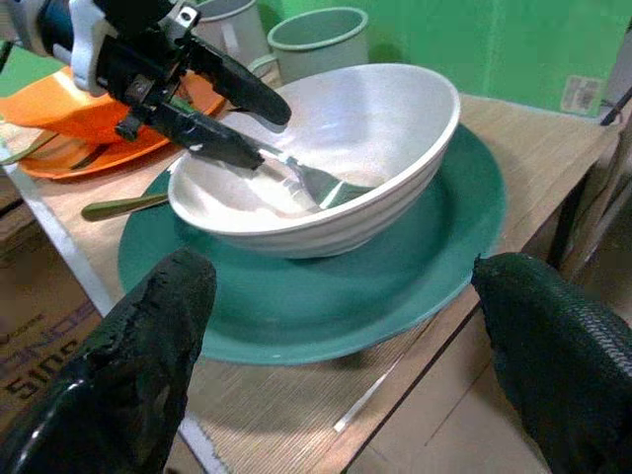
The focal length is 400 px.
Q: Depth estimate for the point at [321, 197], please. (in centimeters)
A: 24.8
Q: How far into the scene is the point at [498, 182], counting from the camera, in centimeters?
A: 21.5
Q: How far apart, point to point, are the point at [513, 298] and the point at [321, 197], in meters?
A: 0.175
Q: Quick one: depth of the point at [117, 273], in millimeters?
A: 269
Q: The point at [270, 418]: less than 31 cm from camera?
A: Yes.
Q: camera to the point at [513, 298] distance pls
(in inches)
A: 3.2
